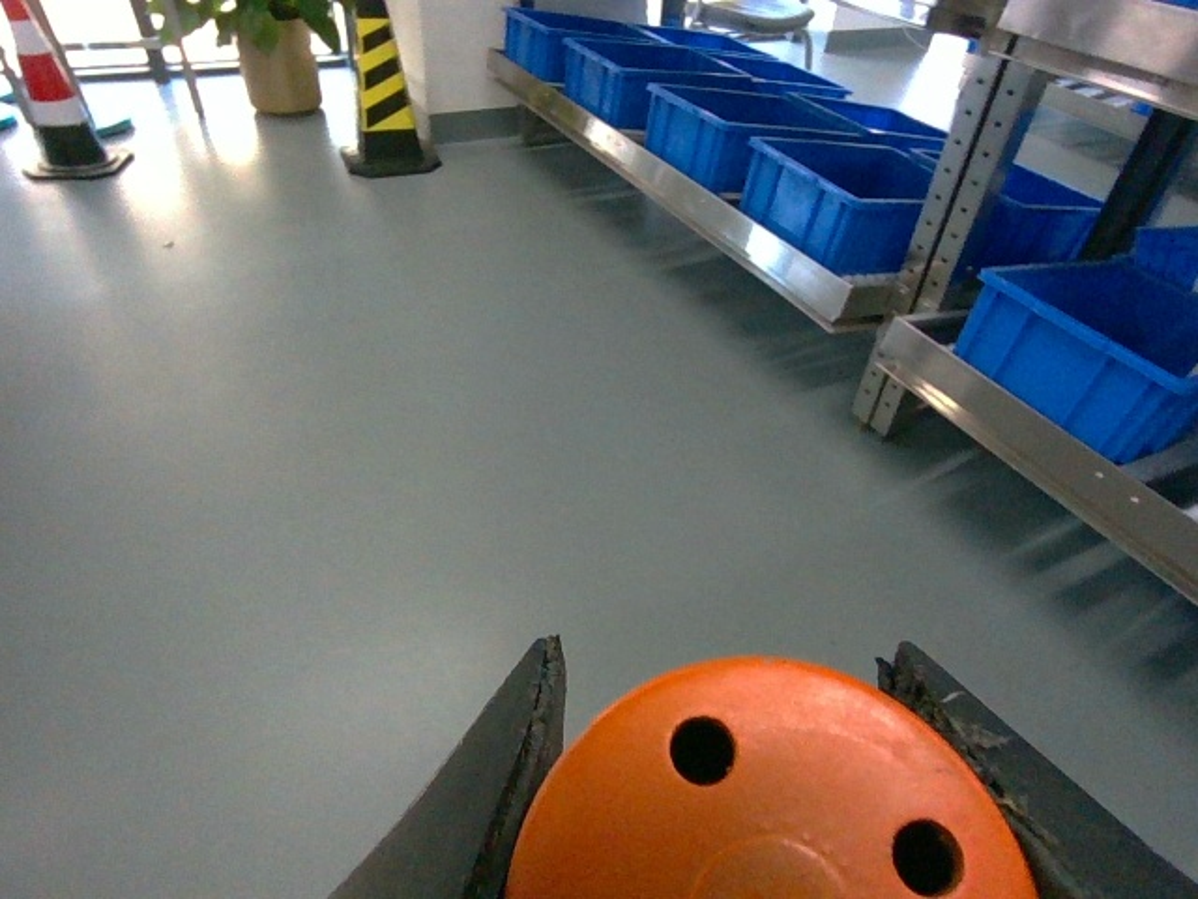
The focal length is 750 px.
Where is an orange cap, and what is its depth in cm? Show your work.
Pixel: (779, 796)
Opposite edges: (547, 778), (978, 778)
Size in pixels = 978 - 547 = 431 px
True size ~ 3.9 cm
Depth = focal length * true size / size in pixels = 750 * 3.9 / 431 = 6.8 cm
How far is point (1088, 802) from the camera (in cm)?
7.1
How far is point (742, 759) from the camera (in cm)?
6.7
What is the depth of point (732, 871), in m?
0.061
